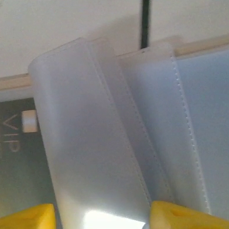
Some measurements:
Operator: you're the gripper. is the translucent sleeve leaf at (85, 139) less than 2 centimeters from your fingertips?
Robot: Nope
